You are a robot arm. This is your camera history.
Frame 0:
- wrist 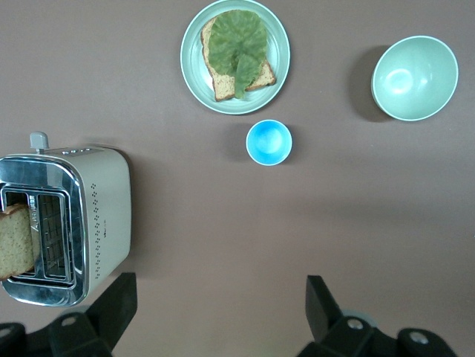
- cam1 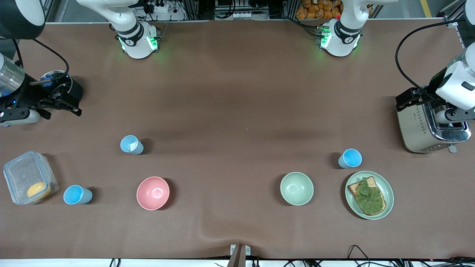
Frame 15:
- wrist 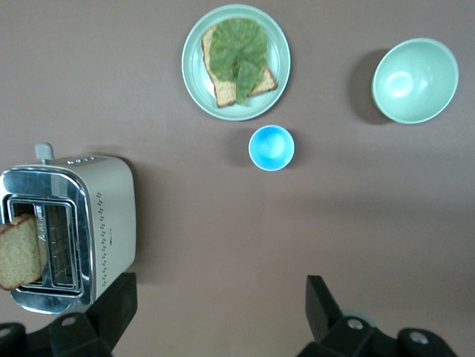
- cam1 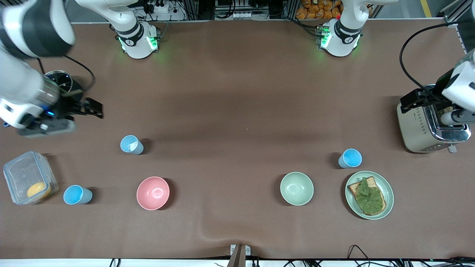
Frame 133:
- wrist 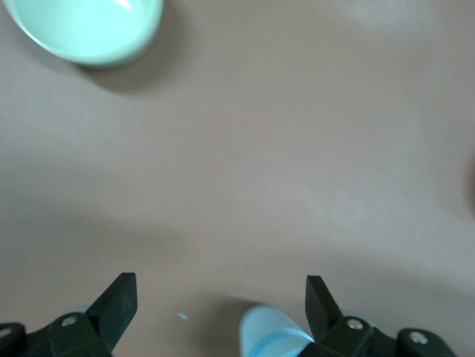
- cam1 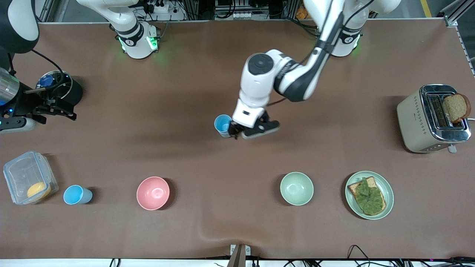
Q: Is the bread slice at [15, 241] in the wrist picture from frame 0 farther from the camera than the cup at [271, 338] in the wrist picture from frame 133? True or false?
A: True
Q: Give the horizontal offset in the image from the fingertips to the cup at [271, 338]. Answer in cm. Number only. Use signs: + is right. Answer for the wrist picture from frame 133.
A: 4
